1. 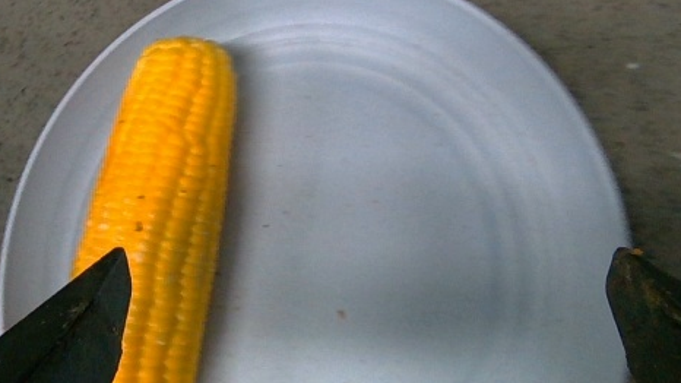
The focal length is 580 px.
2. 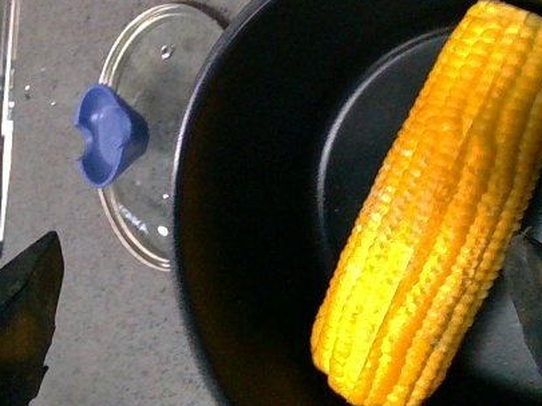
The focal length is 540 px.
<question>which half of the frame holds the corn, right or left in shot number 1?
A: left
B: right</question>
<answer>A</answer>
